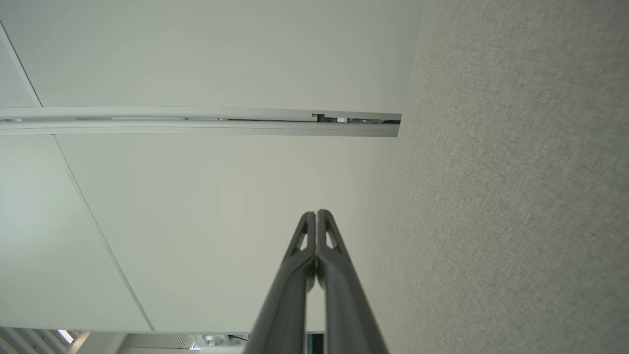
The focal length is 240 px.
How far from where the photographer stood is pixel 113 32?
20.69 inches

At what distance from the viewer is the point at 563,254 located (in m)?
0.12

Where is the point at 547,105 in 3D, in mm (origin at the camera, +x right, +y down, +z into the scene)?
(133, -39, 129)

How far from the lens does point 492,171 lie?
0.17 m

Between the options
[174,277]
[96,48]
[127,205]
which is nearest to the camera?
[96,48]

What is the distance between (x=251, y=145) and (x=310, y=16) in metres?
0.35

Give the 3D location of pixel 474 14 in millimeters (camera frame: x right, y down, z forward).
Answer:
(139, -136, 197)

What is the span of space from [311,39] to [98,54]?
49.7 centimetres

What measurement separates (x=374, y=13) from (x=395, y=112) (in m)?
0.24

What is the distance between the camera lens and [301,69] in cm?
60.1

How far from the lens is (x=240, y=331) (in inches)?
40.41

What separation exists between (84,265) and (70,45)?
0.71m

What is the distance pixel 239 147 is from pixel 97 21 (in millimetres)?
409

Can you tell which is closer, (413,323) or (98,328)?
(413,323)

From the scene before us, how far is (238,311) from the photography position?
965mm

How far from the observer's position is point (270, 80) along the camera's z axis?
0.61 metres

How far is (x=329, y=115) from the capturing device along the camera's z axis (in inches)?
25.79

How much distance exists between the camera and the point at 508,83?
15.6cm

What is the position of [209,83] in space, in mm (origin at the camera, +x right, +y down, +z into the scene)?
(-258, -230, 603)

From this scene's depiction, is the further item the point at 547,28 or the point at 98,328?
the point at 98,328

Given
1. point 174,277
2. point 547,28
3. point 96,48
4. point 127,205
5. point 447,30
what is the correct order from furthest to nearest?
1. point 174,277
2. point 127,205
3. point 96,48
4. point 447,30
5. point 547,28

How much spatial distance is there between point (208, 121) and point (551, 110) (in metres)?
0.66

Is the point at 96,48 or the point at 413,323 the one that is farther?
the point at 96,48
